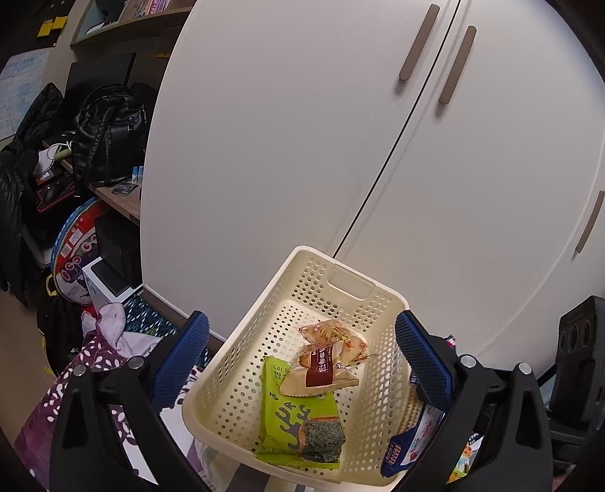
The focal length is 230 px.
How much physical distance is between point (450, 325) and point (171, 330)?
755 mm

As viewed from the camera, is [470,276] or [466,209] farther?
[470,276]

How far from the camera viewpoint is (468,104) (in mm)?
221

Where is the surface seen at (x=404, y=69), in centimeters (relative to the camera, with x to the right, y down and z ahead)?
(14.0, -24.0, 22.2)

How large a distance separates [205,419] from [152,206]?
0.460m

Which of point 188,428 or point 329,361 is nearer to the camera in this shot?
point 188,428

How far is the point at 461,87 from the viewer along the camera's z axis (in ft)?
0.695

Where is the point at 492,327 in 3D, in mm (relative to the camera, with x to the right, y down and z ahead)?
(418, 173, 357)

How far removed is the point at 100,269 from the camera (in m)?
0.587

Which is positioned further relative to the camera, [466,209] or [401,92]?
[466,209]

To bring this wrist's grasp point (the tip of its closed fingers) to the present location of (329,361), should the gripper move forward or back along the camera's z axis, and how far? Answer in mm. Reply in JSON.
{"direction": "forward", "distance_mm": 88}

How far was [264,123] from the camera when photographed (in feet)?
1.047

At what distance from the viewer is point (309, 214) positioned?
0.370 meters

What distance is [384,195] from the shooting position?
1.059 feet

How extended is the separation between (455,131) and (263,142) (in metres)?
0.292

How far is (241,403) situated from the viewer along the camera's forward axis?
224 millimetres

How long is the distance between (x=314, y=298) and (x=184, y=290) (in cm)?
36.8

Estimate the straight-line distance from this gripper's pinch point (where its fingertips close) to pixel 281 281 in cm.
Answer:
17.6

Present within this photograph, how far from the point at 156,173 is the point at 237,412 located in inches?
18.45

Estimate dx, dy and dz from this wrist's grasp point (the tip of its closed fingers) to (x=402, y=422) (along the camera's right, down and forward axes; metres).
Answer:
(0.103, 0.139, 0.037)

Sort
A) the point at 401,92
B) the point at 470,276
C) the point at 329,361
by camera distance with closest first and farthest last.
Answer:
the point at 329,361 → the point at 401,92 → the point at 470,276

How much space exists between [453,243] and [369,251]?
0.476 ft

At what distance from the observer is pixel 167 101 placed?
1.096ft

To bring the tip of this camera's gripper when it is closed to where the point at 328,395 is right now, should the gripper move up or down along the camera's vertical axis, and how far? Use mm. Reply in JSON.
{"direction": "down", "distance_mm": 131}

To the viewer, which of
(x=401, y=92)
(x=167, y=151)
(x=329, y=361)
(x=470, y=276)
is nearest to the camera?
(x=329, y=361)

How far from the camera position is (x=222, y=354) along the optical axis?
0.171 meters

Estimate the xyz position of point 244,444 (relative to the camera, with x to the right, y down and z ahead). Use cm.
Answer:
(-6.1, 21.6, 18.3)
